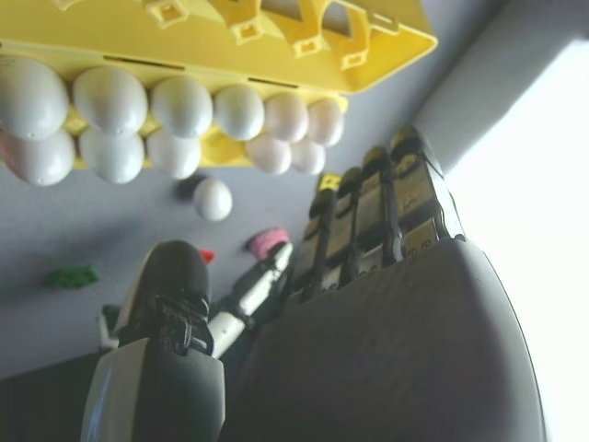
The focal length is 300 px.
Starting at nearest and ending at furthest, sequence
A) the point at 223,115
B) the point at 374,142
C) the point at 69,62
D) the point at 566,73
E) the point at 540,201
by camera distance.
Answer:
the point at 69,62 → the point at 223,115 → the point at 566,73 → the point at 540,201 → the point at 374,142

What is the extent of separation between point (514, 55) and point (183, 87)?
0.313 meters

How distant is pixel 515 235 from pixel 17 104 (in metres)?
0.472

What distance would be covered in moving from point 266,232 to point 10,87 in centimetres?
36.5

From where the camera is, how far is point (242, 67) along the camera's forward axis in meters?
0.202

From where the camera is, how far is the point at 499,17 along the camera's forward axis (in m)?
0.301

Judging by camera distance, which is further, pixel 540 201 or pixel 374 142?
pixel 374 142

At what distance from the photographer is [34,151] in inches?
6.69

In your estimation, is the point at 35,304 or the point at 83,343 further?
the point at 83,343

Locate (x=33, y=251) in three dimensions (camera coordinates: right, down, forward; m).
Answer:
(-0.277, 0.022, 0.291)

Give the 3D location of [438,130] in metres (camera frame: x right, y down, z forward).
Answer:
(0.161, -0.127, 0.381)

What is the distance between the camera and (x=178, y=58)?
0.177 m

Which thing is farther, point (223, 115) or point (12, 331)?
point (12, 331)

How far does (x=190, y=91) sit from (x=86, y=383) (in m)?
0.584

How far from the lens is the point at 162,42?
0.171 m

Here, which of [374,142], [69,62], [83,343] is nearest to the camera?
[69,62]

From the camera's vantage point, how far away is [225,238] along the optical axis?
0.445 metres

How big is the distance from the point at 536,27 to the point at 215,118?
0.305 m

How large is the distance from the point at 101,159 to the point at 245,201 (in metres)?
0.203

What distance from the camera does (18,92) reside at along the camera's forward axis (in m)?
0.142

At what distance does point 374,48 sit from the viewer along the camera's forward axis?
9.41 inches

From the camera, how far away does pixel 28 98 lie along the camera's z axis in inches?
5.69

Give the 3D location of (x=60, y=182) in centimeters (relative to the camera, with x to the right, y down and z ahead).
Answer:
(-20.7, -3.8, 24.2)
